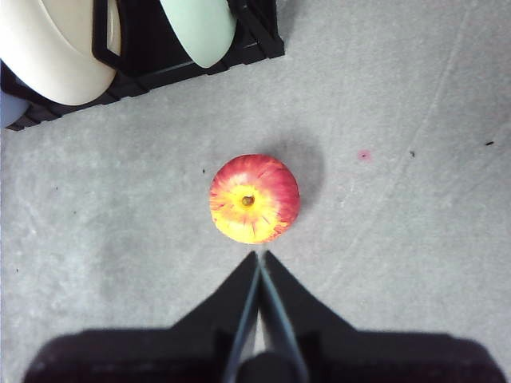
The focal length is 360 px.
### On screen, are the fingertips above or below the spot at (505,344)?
above

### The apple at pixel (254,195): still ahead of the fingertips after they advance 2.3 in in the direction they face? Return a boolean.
true

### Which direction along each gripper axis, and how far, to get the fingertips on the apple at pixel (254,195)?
left: 0.5 cm, down: 3.1 cm, forward: 14.2 cm

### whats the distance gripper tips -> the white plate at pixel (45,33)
27.0 cm

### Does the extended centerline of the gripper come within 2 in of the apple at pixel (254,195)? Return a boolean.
true

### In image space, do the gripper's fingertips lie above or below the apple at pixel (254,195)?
below

